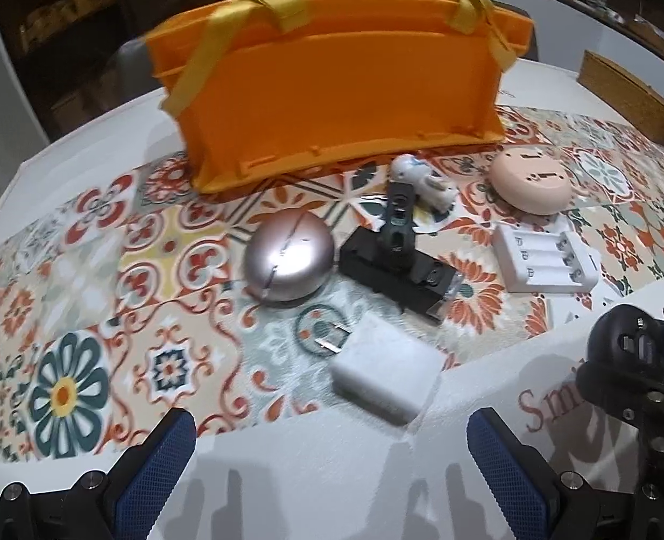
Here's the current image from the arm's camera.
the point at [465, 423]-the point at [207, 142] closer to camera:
The point at [465, 423].
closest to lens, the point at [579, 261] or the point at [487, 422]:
The point at [487, 422].
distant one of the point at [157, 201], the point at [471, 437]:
The point at [157, 201].
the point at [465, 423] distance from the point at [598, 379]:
0.072 metres.
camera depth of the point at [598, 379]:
0.098 metres.
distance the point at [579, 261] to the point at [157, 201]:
0.341 metres.
